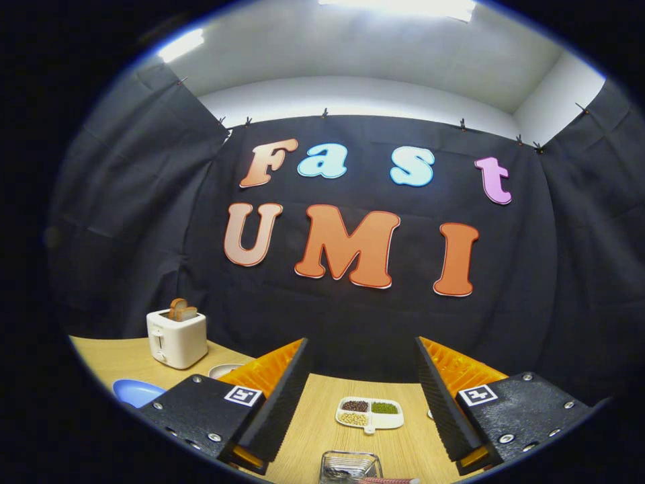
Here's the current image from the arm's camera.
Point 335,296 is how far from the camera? It's 729 mm away.
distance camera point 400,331 About 644 mm.
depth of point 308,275 770 mm from the camera.
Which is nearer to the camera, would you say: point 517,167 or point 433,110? Point 517,167 is nearer the lens.
